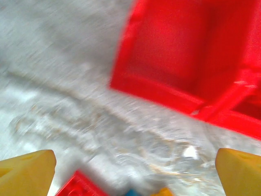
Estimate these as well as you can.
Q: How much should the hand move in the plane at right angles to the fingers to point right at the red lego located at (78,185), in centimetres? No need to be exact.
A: left 6, down 9
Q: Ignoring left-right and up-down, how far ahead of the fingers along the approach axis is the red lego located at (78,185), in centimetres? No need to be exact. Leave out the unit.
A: 4
